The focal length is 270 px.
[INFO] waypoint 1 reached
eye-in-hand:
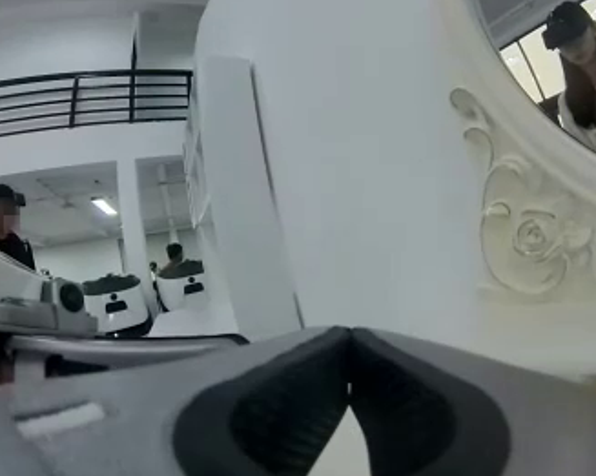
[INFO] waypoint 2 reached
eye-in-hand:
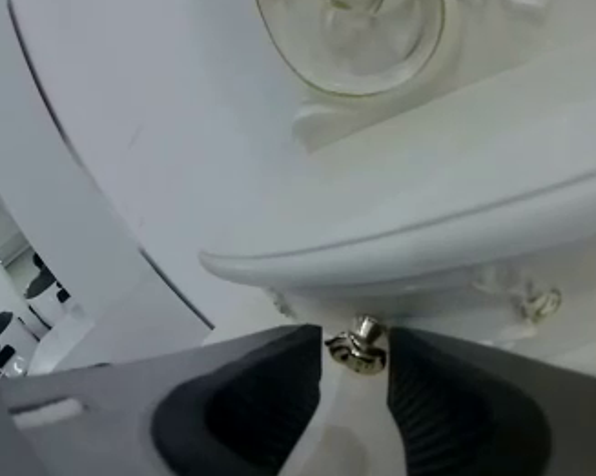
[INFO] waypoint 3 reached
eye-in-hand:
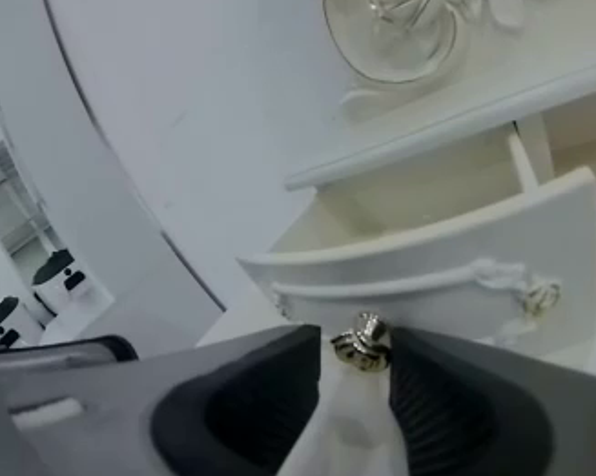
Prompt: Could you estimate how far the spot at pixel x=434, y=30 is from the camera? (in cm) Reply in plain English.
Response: The distance between the lens and the spot at pixel x=434, y=30 is 17 cm.

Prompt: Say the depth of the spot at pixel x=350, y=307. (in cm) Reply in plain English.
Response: From the lens, the spot at pixel x=350, y=307 is about 11 cm away.

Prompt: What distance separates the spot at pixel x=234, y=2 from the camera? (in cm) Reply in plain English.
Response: The camera sees the spot at pixel x=234, y=2 at a depth of 30 cm.

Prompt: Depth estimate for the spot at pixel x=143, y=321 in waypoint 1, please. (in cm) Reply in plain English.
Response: In camera coordinates, the spot at pixel x=143, y=321 in waypoint 1 has a depth of 212 cm.

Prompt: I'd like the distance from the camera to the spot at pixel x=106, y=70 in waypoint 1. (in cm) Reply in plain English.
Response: In camera coordinates, the spot at pixel x=106, y=70 in waypoint 1 has a depth of 291 cm.

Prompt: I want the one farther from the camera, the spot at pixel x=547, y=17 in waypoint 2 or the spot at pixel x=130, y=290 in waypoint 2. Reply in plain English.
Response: Given the spot at pixel x=547, y=17 in waypoint 2 and the spot at pixel x=130, y=290 in waypoint 2, the farther one from the lens is the spot at pixel x=130, y=290 in waypoint 2.

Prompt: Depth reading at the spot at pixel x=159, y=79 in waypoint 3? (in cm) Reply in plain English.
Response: In camera coordinates, the spot at pixel x=159, y=79 in waypoint 3 has a depth of 47 cm.

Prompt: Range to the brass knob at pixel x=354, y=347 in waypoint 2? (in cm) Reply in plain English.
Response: Relative to the camera, the brass knob at pixel x=354, y=347 in waypoint 2 sits at a depth of 11 cm.

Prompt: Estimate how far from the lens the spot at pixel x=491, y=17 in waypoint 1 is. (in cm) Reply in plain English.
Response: The camera depth at the spot at pixel x=491, y=17 in waypoint 1 is 24 cm.

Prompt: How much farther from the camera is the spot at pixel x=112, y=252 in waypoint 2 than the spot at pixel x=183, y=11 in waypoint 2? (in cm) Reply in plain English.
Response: The spot at pixel x=112, y=252 in waypoint 2 is farther from the camera than the spot at pixel x=183, y=11 in waypoint 2 by 55 cm.

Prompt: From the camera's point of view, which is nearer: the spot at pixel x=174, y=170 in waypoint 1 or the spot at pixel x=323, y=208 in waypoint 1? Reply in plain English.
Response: From the camera's viewpoint, the closer of the spot at pixel x=174, y=170 in waypoint 1 and the spot at pixel x=323, y=208 in waypoint 1 is the spot at pixel x=323, y=208 in waypoint 1.

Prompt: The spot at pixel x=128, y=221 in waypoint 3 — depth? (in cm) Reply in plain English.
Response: The spot at pixel x=128, y=221 in waypoint 3 lies at roughly 83 cm from the camera.

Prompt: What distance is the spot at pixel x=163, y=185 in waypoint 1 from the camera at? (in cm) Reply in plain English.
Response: The photo places the spot at pixel x=163, y=185 in waypoint 1 at a depth of 405 cm.

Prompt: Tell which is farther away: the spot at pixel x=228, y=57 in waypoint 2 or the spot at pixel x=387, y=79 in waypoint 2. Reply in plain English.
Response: Between the spot at pixel x=228, y=57 in waypoint 2 and the spot at pixel x=387, y=79 in waypoint 2, the object deeper in the scene is the spot at pixel x=228, y=57 in waypoint 2.

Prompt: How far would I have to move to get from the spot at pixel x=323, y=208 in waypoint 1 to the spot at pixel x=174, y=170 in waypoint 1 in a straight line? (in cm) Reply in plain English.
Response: The 3D distance between the spot at pixel x=323, y=208 in waypoint 1 and the spot at pixel x=174, y=170 in waypoint 1 comes to 342 cm.

